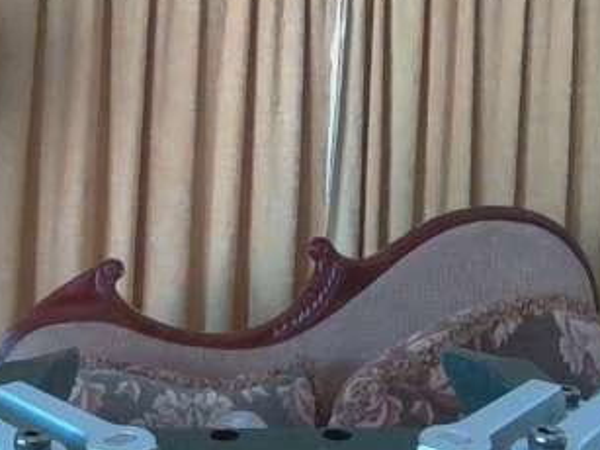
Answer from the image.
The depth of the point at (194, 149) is 2.56 m.
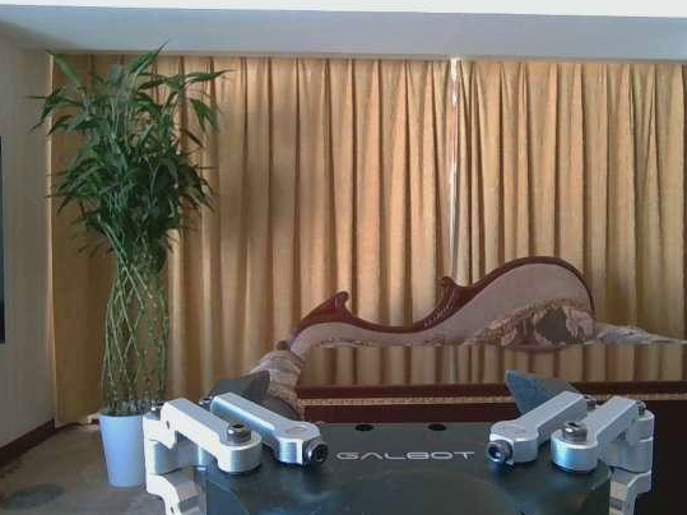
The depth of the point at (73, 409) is 3.20 m.
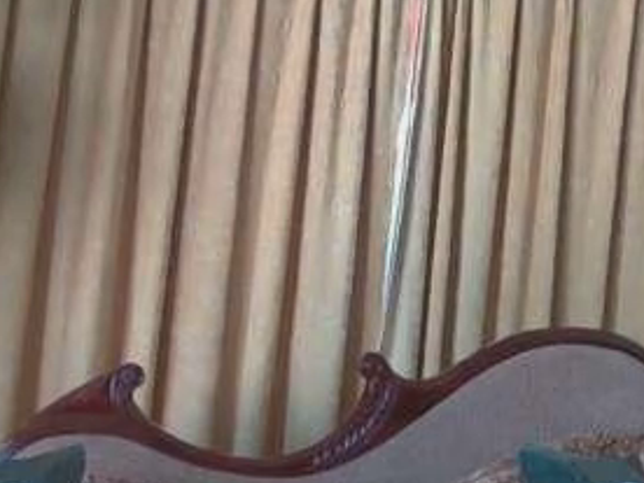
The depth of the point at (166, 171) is 2.62 m.
